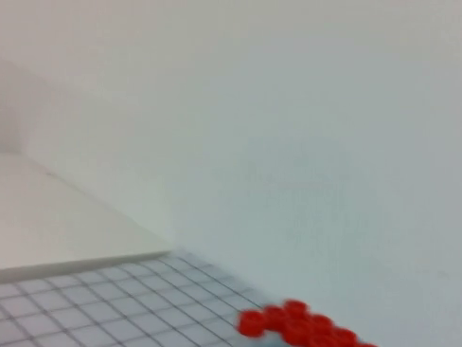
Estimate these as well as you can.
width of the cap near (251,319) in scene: 0.9 inches
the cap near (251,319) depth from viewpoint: 19.2 inches
